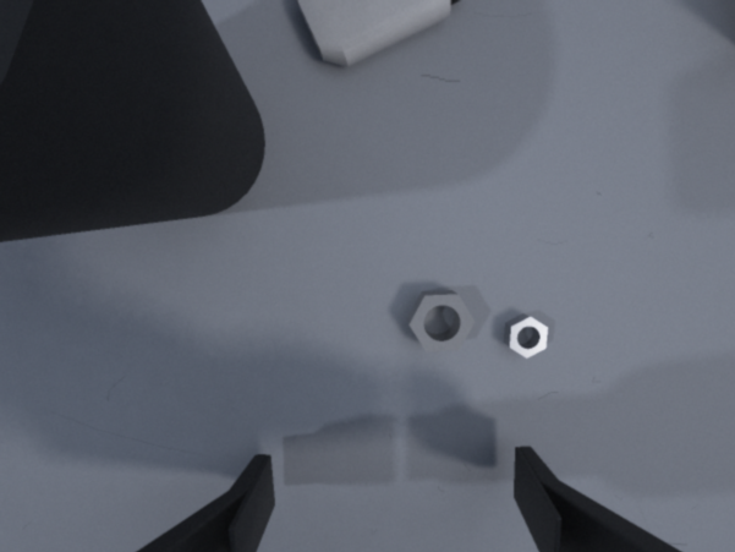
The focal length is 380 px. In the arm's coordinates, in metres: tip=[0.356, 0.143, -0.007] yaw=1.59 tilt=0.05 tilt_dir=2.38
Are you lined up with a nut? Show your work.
Nut: pixel (535, 339)
Where the gripper would land: (392, 457)
Offset right in the picture ≈ 0.053 m
Offset up in the picture ≈ 0.045 m
Picture right, in the arm's axes = (cos(yaw), sin(yaw)) = (cos(1.59), sin(1.59)) = (-0.019, 1.000)
Picture up, in the arm's axes = (-sin(yaw), cos(yaw)) = (-1.000, -0.019)
Move = offset right * picture right + offset up * picture up = 0.053 * (-0.019, 1.000) + 0.045 * (-1.000, -0.019) = (-0.046, 0.052) m
Target = tip + move = (0.356, 0.143) + (-0.046, 0.052) = (0.310, 0.195) m
Length of the move = sqrt((-0.046)^2 + 0.052^2) = 0.069 m
Lined up (within 0.02 m)? 0.069 >= 0.02, so no
